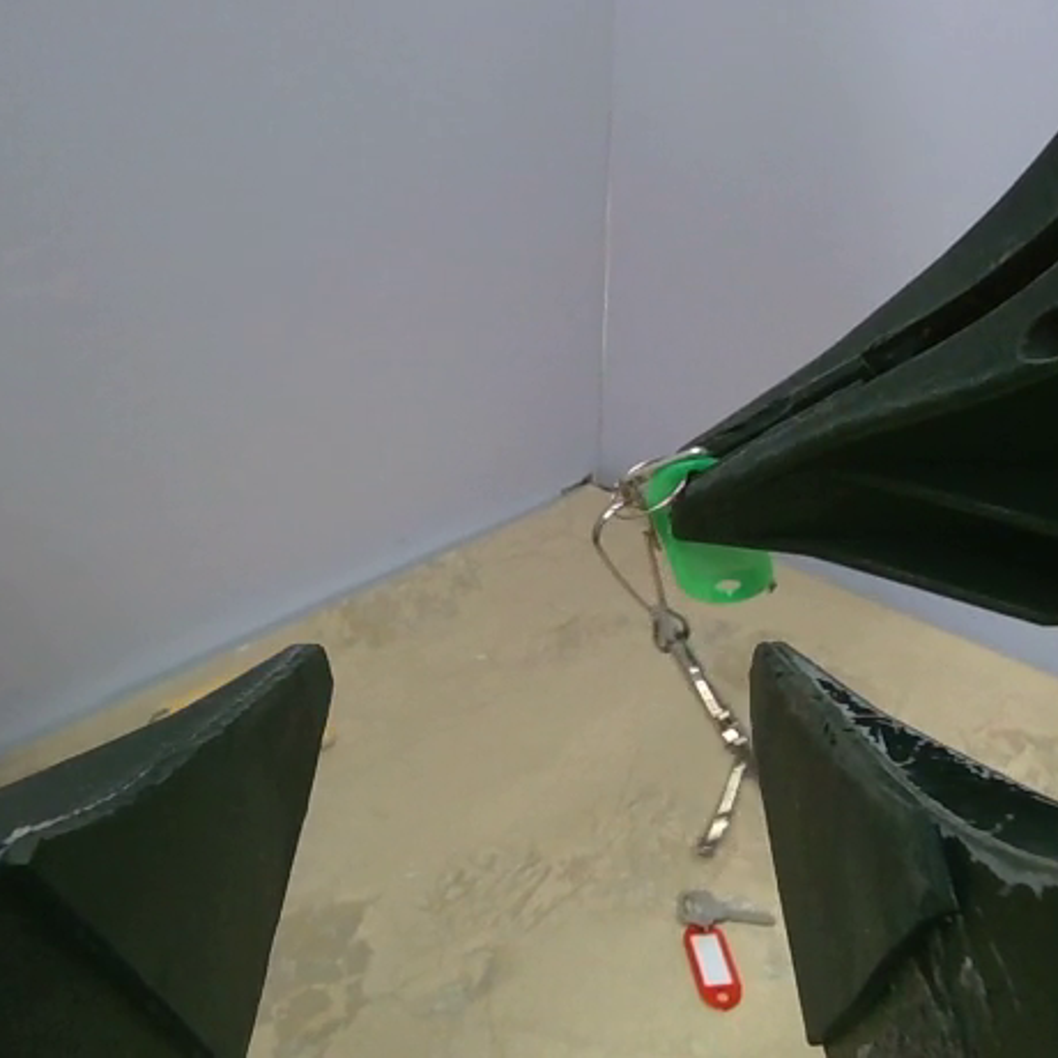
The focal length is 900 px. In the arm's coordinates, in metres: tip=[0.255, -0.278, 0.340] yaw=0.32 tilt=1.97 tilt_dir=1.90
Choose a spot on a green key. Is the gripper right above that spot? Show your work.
Green key: at (714, 557)
Spot straight below the gripper: below the picture
Offset right in the picture ≈ 0.037 m
Offset up in the picture ≈ 0.050 m
Picture right, in the arm's axes = (cos(yaw), sin(yaw)) = (cos(0.32), sin(0.32)) = (0.949, 0.315)
Picture up, in the arm's axes = (-sin(yaw), cos(yaw)) = (-0.315, 0.949)
Move = offset right × picture right + offset up × picture up = 0.037 × (0.949, 0.315) + 0.050 × (-0.315, 0.949) = (0.019, 0.059) m
New position = tip + move = (0.255, -0.278) + (0.019, 0.059) = (0.274, -0.219) m
Distance to move = √(0.019² + 0.059²) = 0.062 m
Lined up (within 0.02 m)? 0.062 ≥ 0.02, so no
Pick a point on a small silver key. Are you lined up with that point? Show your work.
Small silver key: at (727, 907)
Spot straight below the gripper: below the picture
Offset right in the picture ≈ 0.091 m
Offset up in the picture ≈ 0.231 m
Picture right, in the arm's axes = (cos(yaw), sin(yaw)) = (cos(0.32), sin(0.32)) = (0.949, 0.315)
Picture up, in the arm's axes = (-sin(yaw), cos(yaw)) = (-0.315, 0.949)
Move = offset right × picture right + offset up × picture up = 0.091 × (0.949, 0.315) + 0.231 × (-0.315, 0.949) = (0.014, 0.248) m
New position = tip + move = (0.255, -0.278) + (0.014, 0.248) = (0.269, -0.030) m
Distance to move = √(0.014² + 0.248²) = 0.248 m
Lined up (within 0.02 m)? 0.248 ≥ 0.02, so no
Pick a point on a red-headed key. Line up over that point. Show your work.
Red-headed key: at (709, 962)
Spot straight below the gripper: below the picture
Offset right in the picture ≈ 0.076 m
Offset up in the picture ≈ 0.195 m
Picture right, in the arm's axes = (cos(yaw), sin(yaw)) = (cos(0.32), sin(0.32)) = (0.949, 0.315)
Picture up, in the arm's axes = (-sin(yaw), cos(yaw)) = (-0.315, 0.949)
Move = offset right × picture right + offset up × picture up = 0.076 × (0.949, 0.315) + 0.195 × (-0.315, 0.949) = (0.011, 0.209) m
New position = tip + move = (0.255, -0.278) + (0.011, 0.209) = (0.266, -0.069) m
Distance to move = √(0.011² + 0.209²) = 0.209 m
Lined up already (within 0.02 m)? 0.209 ≥ 0.02, so no
